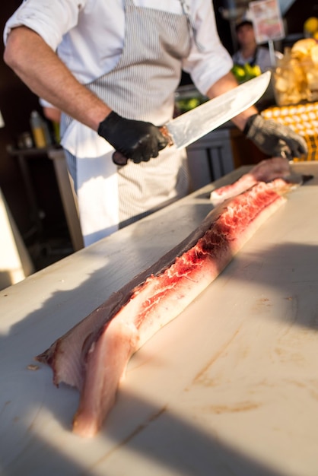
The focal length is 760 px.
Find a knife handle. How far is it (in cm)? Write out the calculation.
Location: (124, 160)
Endpoints: (113, 162), (168, 133)
Apparent span = √((168 - 113)² + (162 - 133)²) = 62 px
True span ≈ 15.7 cm
Distance from the camera = focal length · true span / apparent span = 760 · 15.7 / 62 = 192.5 cm
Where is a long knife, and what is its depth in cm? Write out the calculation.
Location: (210, 115)
Endpoints: (116, 163), (269, 80)
Apparent span = √((269 - 116)² + (163 - 80)²) = 174 px
True span ≈ 45.0 cm
Distance from the camera = focal length · true span / apparent span = 760 · 45.0 / 174 = 196.6 cm
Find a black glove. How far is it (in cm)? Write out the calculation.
Location: (132, 138)
Endpoints: (99, 125), (161, 149)
Apparent span = √((161 - 99)² + (149 - 125)²) = 66 px
True span ≈ 16.3 cm
Distance from the camera = focal length · true span / apparent span = 760 · 16.3 / 66 = 187.7 cm
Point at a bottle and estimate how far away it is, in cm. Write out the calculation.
Location: (37, 129)
Endpoints: (33, 111), (41, 147)
Apparent span = √((41 - 33)² + (147 - 111)²) = 37 px
True span ≈ 20.0 cm
Distance from the camera = focal length · true span / apparent span = 760 · 20.0 / 37 = 410.8 cm
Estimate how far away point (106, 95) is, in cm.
209.4
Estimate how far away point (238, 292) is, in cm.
148.1
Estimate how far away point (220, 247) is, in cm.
159.4
